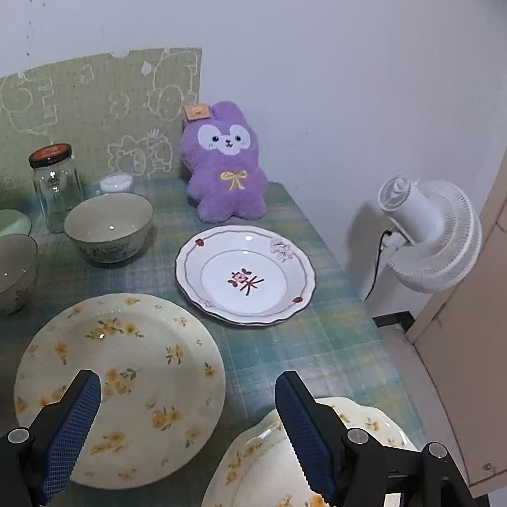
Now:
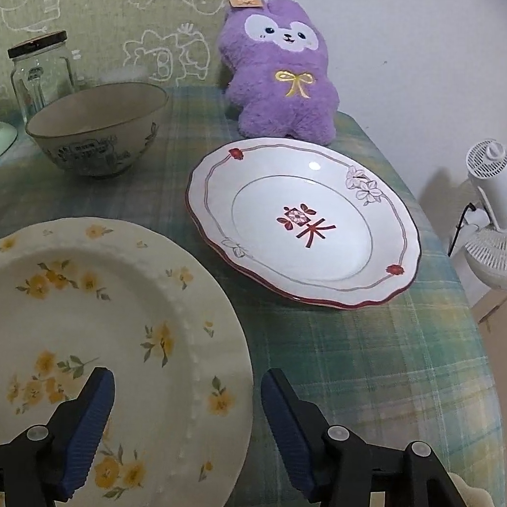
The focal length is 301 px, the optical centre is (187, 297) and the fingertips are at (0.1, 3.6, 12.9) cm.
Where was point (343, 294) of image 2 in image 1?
[265, 318]
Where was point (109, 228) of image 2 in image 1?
[137, 299]
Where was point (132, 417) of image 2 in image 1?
[166, 392]
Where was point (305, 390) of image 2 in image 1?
[252, 369]
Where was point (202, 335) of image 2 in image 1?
[196, 347]
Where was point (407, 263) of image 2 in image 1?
[305, 295]
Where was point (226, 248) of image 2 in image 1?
[201, 303]
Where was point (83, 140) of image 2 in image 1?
[111, 245]
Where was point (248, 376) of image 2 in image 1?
[221, 366]
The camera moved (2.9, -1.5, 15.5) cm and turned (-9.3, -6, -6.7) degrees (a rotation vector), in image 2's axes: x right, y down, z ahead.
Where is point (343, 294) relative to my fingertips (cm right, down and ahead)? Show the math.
Same point in image 1: (265, 318)
Lens distortion: too large to triangulate
Estimated depth ~ 14.7 cm
Right of the camera ~ 8.5 cm
Down from the camera ~ -0.2 cm
From the fingertips = (right, down, depth) - fingertips = (8.5, -0.2, 14.7) - (0.1, 3.6, 12.9) = (8.4, -3.8, 1.8) cm
Between the fingers? no
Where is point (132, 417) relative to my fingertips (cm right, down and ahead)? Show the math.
Same point in image 1: (166, 392)
Lens distortion: small
Corrected for the turn = (166, 392) rotated by (9.3, 6, 6.7) degrees = (190, 339)
Shift in y = 339 - 417 = -78 px
Pixels from centre = 339 - 297 = 42 px
Depth = (focal length * move down - pixels from centre * move ahead) / shift = (301 * (-1.5) - 42 * 15.5) / (-78) = (-451.5 - 651) / (-78) = -1102.5 / (-78) = 14.1 cm
Right of the camera ~ -2.7 cm
Down from the camera ~ 6.1 cm
From the fingertips = (right, down, depth) - fingertips = (-2.7, 6.1, 14.1) - (0.1, 3.6, 12.9) = (-2.8, 2.5, 1.2) cm
Between the fingers? no
